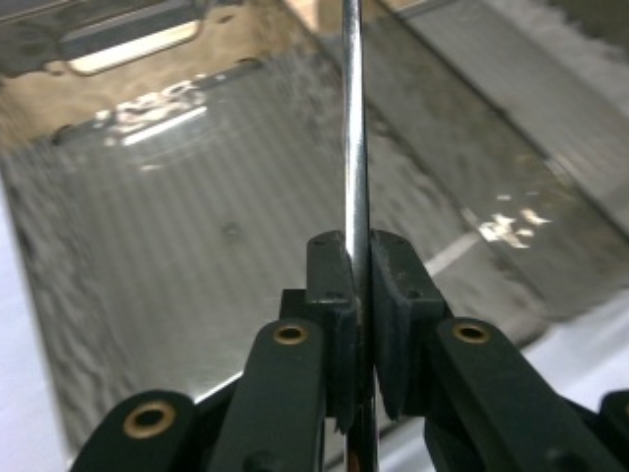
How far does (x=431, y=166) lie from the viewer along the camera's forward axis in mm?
251

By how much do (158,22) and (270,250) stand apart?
16.7 cm

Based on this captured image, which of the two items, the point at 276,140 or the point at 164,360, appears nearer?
the point at 164,360

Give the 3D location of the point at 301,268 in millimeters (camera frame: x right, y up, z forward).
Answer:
(-7, -18, 232)

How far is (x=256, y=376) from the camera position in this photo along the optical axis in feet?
0.202

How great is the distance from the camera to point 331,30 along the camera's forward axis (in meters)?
0.291

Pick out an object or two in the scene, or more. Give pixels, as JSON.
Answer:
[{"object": "rod", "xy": [356, 126]}]

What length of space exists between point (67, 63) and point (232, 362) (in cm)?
20.9

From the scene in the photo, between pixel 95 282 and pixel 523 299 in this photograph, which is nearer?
pixel 523 299

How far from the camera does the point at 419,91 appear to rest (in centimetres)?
23.0

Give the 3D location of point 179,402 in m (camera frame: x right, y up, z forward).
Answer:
(-0.019, -0.023, 0.060)

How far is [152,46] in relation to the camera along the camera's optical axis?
279 millimetres

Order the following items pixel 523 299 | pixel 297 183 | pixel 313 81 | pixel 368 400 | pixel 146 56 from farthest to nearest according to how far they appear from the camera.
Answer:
pixel 146 56, pixel 297 183, pixel 313 81, pixel 523 299, pixel 368 400

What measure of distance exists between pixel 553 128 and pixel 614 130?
0.132 ft

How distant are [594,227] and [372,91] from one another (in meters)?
0.160

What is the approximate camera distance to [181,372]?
0.675 feet

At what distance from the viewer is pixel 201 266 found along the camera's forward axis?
0.233 meters

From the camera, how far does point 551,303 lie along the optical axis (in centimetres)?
20.9
